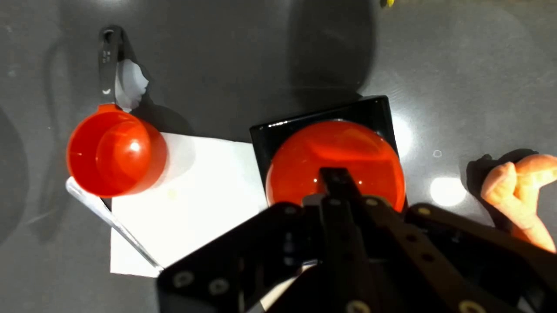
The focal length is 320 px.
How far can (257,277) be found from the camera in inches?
4.07

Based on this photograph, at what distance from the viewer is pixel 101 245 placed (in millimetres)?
329

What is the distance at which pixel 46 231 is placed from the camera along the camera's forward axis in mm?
332

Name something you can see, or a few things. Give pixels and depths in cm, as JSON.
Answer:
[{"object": "button", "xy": [336, 150], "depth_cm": 19.0}]

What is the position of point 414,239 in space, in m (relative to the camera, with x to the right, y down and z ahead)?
(0.041, 0.025, 0.097)

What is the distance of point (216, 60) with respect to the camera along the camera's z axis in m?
0.285

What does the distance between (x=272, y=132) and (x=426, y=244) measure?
0.140 m

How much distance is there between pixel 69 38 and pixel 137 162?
5.07 inches

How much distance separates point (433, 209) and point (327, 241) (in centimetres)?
5.0

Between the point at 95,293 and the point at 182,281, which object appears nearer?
the point at 182,281

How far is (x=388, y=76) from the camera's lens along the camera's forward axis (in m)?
0.276

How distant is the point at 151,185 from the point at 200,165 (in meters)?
0.047

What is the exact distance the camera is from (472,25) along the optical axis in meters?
0.264

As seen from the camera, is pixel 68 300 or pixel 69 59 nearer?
pixel 69 59

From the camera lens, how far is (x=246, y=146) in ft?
0.966

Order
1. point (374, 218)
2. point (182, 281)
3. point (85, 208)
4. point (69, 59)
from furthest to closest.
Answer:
point (85, 208) > point (69, 59) > point (374, 218) > point (182, 281)

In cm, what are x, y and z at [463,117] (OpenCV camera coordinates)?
(15.9, -3.5, 27.7)

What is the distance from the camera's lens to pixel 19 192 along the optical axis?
32.7 cm
